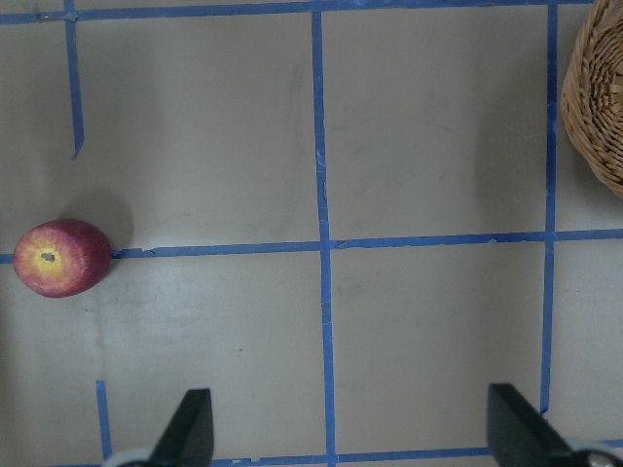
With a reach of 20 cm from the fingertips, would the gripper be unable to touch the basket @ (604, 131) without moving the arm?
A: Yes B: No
A: Yes
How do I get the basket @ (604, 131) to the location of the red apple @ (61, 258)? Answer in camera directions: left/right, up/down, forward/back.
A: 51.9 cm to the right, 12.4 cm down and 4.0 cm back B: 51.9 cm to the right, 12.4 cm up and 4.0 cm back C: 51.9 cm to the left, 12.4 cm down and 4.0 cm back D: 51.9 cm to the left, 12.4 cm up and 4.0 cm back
C: 51.9 cm to the left, 12.4 cm down and 4.0 cm back
